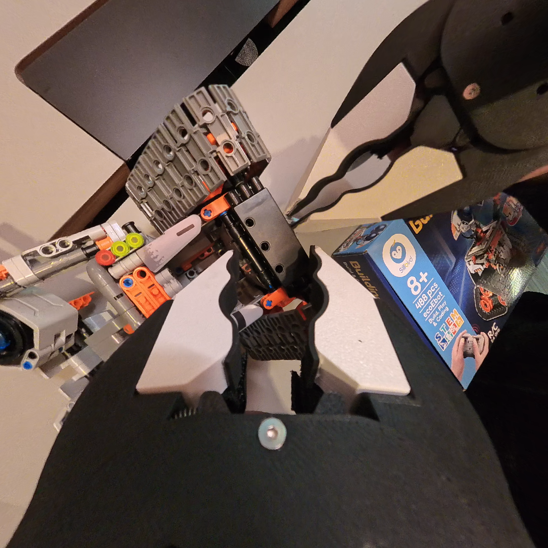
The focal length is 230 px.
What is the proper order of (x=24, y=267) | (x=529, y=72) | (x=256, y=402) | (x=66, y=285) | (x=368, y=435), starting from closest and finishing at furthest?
(x=368, y=435) < (x=529, y=72) < (x=24, y=267) < (x=66, y=285) < (x=256, y=402)

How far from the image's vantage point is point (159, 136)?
0.12 meters

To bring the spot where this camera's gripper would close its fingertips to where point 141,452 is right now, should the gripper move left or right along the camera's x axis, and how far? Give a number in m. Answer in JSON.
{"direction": "left", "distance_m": 0.027}

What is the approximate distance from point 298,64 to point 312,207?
0.17m

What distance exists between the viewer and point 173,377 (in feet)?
0.21

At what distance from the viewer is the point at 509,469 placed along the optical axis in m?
0.27

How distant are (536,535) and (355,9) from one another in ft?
2.09

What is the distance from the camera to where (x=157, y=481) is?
0.140 feet

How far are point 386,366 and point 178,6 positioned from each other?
0.34m

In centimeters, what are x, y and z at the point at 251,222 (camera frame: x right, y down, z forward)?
(-1.3, -3.0, 13.5)

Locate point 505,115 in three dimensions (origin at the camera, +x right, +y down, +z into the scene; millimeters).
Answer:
(98, -67, 98)

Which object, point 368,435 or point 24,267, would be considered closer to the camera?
point 368,435

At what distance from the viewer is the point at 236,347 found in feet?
0.24

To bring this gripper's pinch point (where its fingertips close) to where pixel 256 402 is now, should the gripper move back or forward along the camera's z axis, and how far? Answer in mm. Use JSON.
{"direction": "forward", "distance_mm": 99}

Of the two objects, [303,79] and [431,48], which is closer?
[431,48]

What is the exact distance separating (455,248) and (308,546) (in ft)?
1.07

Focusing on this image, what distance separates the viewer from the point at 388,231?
24.1 centimetres

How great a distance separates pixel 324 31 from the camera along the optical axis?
10.85 inches

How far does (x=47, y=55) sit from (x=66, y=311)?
216 mm

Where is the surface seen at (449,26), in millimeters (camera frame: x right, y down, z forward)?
(75, -105, 98)

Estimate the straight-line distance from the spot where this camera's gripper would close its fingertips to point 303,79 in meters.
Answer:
0.24

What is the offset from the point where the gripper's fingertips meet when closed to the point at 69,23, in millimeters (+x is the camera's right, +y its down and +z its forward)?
(-170, -192, 39)

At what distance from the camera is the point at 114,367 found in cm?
6.7

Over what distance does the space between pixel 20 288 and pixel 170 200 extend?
0.292ft

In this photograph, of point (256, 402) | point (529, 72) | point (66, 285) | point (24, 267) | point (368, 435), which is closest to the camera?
point (368, 435)

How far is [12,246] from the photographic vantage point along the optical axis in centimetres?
17.9

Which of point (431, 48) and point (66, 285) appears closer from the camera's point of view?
point (431, 48)
